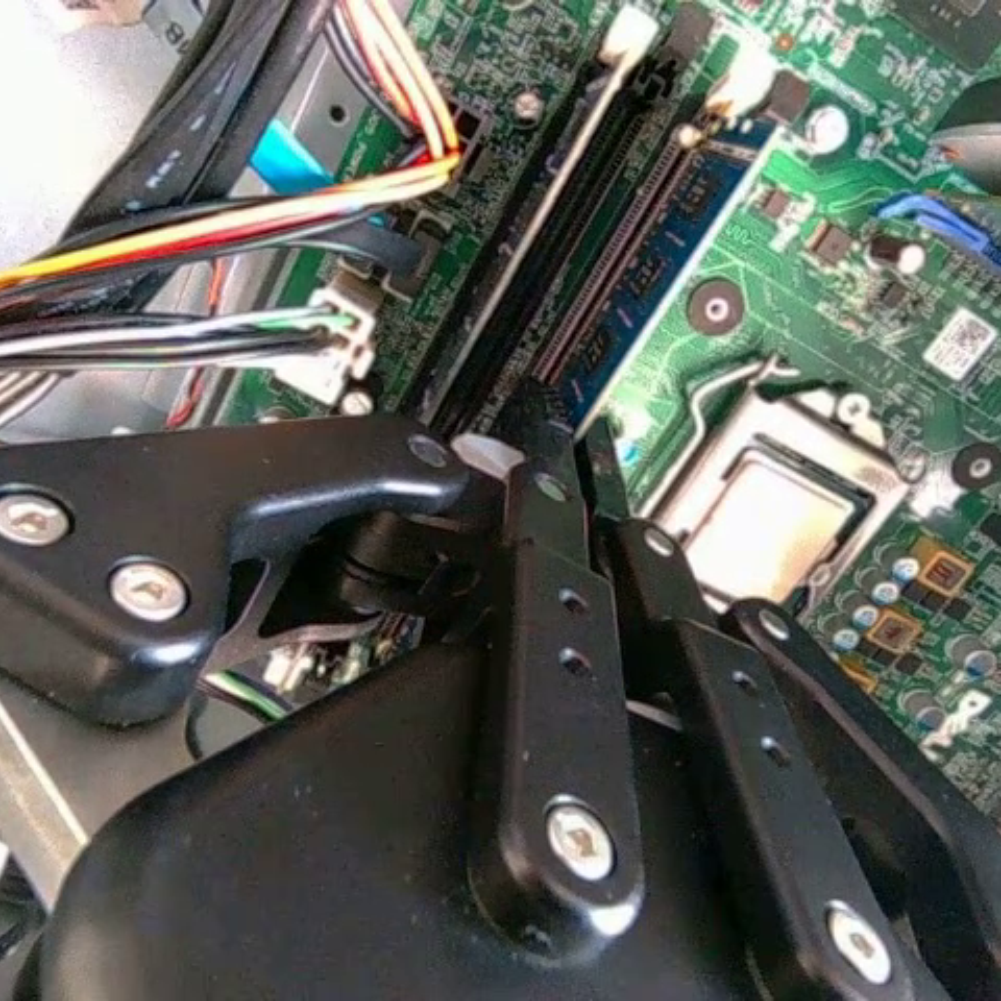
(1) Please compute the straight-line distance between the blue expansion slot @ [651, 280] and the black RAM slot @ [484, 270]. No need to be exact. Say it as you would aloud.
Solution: Three centimetres.
